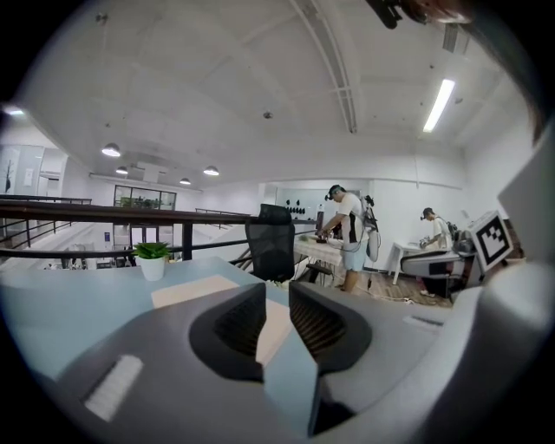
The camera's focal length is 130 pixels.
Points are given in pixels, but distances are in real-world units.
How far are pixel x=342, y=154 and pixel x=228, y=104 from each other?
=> about 302.1 centimeters
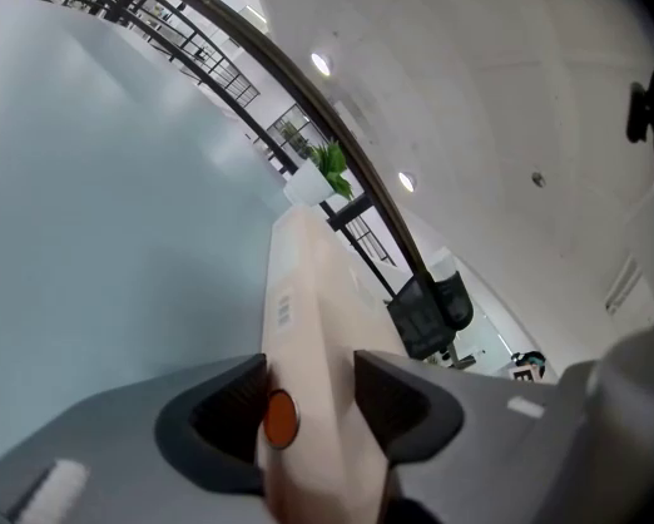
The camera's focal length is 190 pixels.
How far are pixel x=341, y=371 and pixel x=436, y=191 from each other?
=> about 574.4 centimeters
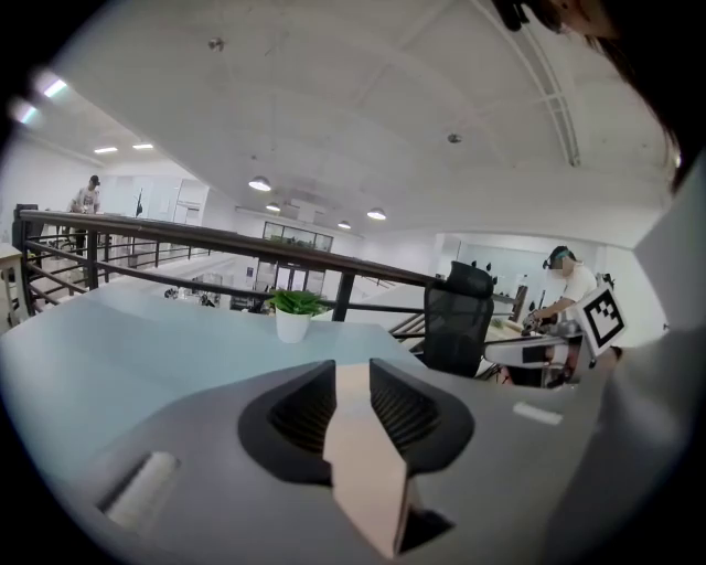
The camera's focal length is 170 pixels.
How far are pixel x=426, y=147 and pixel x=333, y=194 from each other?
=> about 343.2 centimeters
